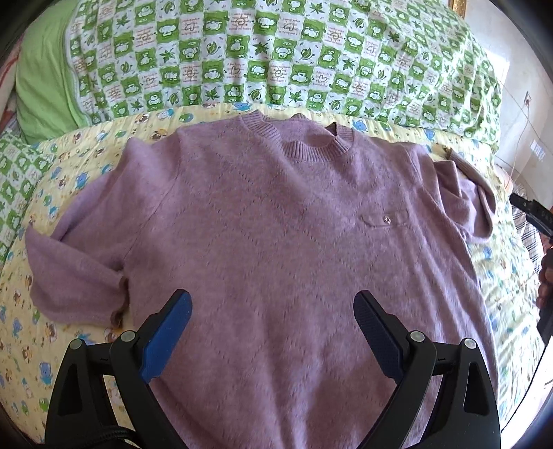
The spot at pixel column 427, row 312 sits 7.4 inches from the camera.
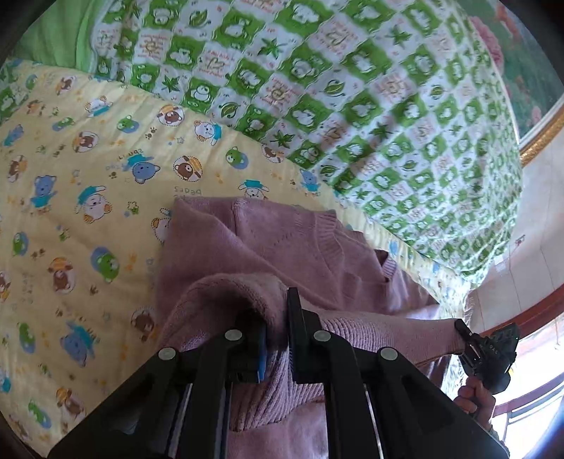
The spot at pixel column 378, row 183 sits 12.1 inches from the camera.
